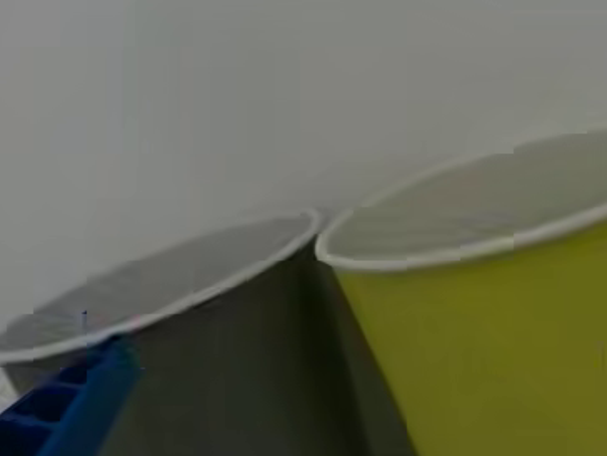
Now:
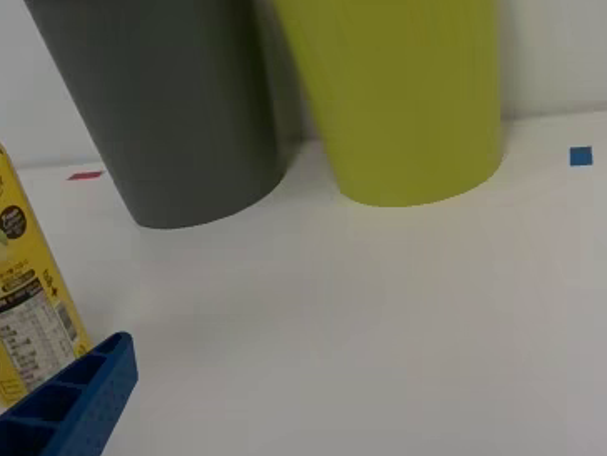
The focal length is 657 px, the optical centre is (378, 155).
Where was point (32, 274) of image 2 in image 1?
out of view
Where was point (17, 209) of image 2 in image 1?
out of view
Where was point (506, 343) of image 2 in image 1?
out of view
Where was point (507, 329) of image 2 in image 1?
out of view
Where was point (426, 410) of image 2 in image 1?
out of view
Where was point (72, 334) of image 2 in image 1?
out of view
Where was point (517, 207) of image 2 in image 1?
out of view
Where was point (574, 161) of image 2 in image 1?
out of view
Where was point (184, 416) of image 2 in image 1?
out of view
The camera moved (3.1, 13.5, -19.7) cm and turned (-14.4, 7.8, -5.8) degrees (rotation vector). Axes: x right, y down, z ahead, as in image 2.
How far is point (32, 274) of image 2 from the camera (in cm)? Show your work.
Same point in image 1: out of view, so can't triangulate
Depth by eye ≈ 38.1 cm
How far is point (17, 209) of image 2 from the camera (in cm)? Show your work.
Same point in image 1: out of view, so can't triangulate
Depth by eye ≈ 37.0 cm
